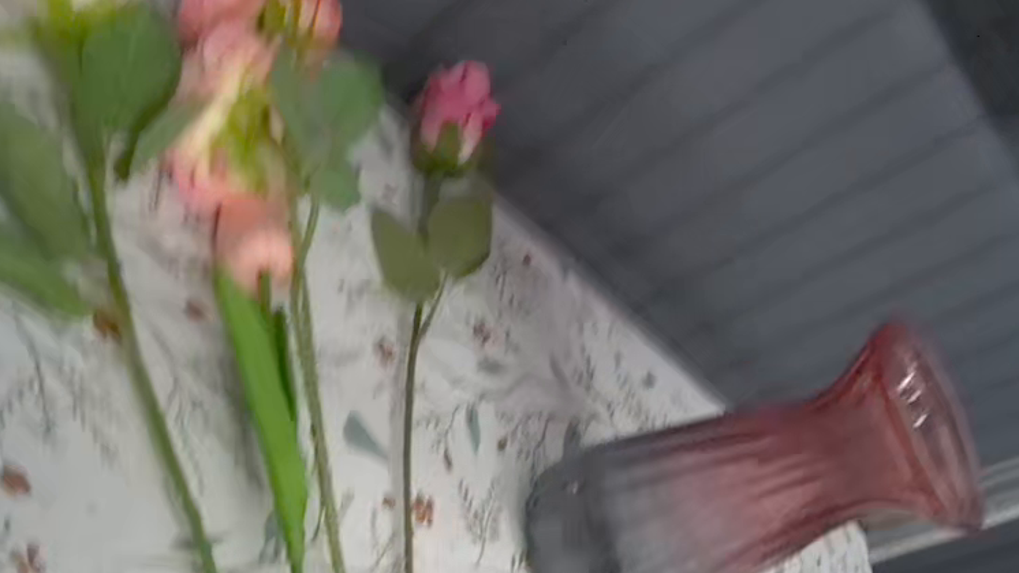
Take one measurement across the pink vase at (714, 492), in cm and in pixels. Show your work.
Actual size ≈ 23.1 cm
Edge pixels: (528, 550), (964, 416)
Size in the image = sqrt((964 - 528)^2 + (550 - 416)^2) = 456 px
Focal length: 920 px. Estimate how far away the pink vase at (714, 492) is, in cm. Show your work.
Distance = focal length * actual size / size in the image = 920 * 23.1 / 456 = 46.6 cm
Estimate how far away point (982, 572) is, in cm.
92.0
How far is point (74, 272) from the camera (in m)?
0.36
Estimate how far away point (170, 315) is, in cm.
38.9
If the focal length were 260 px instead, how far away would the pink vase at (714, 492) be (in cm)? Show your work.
Distance = focal length * actual size / size in the image = 260 * 23.1 / 456 = 13.2 cm
